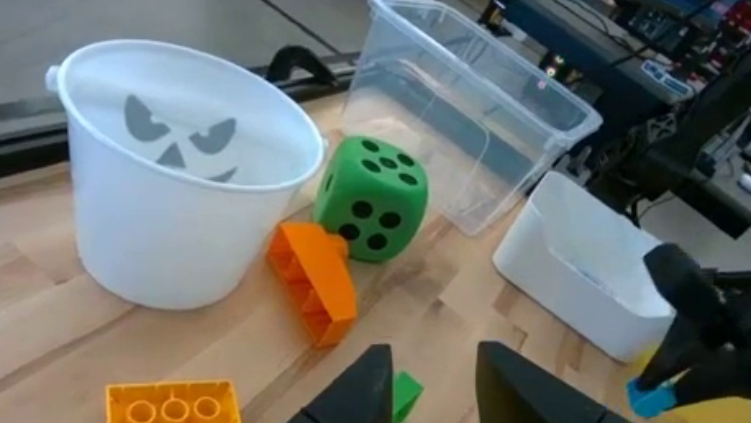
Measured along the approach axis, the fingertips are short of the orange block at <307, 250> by 27.9 cm.
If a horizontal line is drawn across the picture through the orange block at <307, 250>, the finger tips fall below it.
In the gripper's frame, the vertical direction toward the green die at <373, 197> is down.
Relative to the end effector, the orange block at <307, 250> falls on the left.
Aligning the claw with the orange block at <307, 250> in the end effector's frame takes 7.2 cm to the left and 6.5 cm down.
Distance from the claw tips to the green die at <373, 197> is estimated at 32.2 cm.
